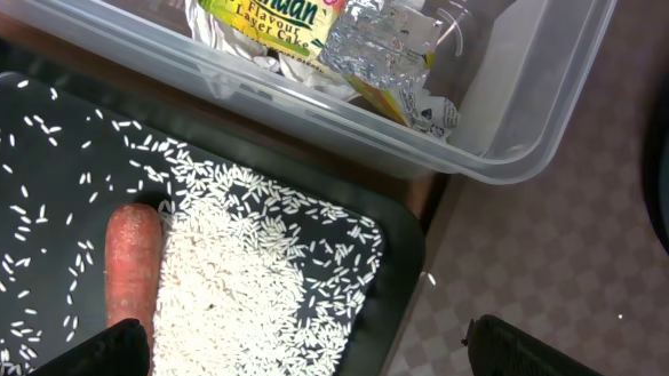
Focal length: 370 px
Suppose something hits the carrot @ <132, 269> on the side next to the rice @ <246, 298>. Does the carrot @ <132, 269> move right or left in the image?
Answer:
left
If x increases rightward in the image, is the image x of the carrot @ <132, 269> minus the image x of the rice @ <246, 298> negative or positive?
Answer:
negative
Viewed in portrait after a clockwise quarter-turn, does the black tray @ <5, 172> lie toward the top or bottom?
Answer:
top
